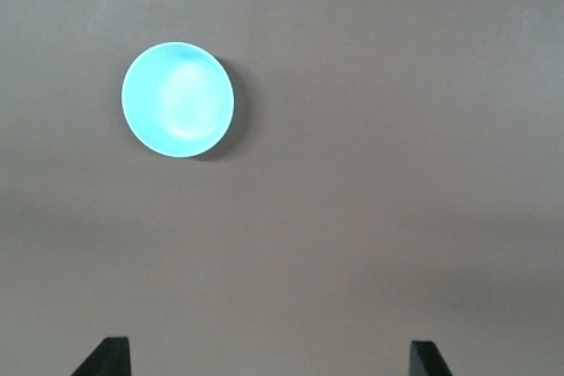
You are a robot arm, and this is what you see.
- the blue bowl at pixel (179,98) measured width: 11.9 centimeters
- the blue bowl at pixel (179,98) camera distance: 53.7 centimeters
